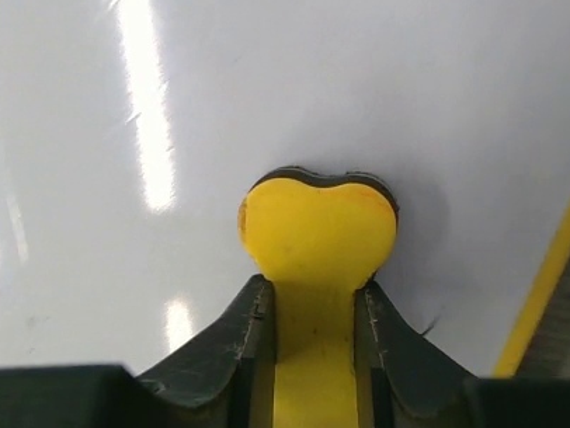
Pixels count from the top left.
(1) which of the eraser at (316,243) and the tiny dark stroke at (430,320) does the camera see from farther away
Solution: the tiny dark stroke
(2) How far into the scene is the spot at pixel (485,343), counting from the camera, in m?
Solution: 0.152 metres
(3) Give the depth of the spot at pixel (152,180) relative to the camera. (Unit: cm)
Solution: 16.7 centimetres
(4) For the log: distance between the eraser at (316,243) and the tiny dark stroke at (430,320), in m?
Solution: 0.048 metres
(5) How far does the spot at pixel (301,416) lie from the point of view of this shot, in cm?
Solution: 13.9 centimetres
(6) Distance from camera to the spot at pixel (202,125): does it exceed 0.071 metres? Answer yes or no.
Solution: yes
